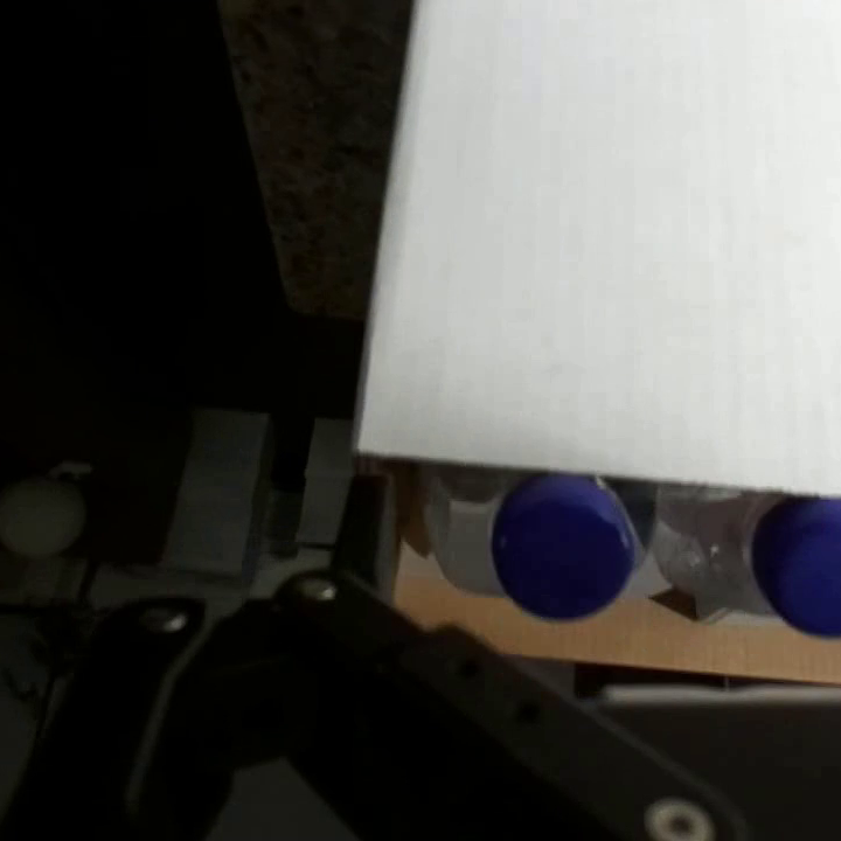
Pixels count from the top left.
1. Quick check: width of the blue cap at column 562, row 529? Use a full sentence.
The real-world width of the blue cap at column 562, row 529 is close to 3.1 cm.
2. What's the depth to the blue cap at column 562, row 529? Use a full sentence.
In camera coordinates, the blue cap at column 562, row 529 has a depth of 18.3 cm.
